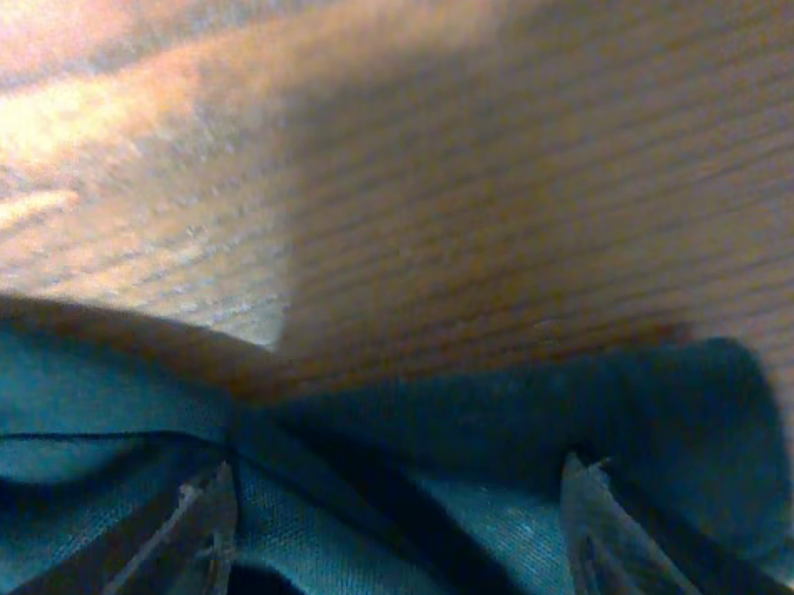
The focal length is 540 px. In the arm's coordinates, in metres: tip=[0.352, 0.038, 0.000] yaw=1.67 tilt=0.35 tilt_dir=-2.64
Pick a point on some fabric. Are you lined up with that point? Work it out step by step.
Fabric: pixel (34, 432)
Going straight down, the gripper lands at: (398, 480)
Offset right in the picture ≈ -0.072 m
Offset up in the picture ≈ 0.006 m
Picture right, in the arm's axes = (cos(yaw), sin(yaw)) = (cos(1.67), sin(1.67)) = (-0.099, 0.995)
Picture up, in the arm's axes = (-sin(yaw), cos(yaw)) = (-0.995, -0.099)
Move = offset right * picture right + offset up * picture up = -0.072 * (-0.099, 0.995) + 0.006 * (-0.995, -0.099) = (0.001, -0.072) m
New position = tip + move = (0.352, 0.038) + (0.001, -0.072) = (0.353, -0.034) m
Length of the move = sqrt(0.001^2 + (-0.072)^2) = 0.072 m
Lined up (within 0.02 m)? 0.072 >= 0.02, so no
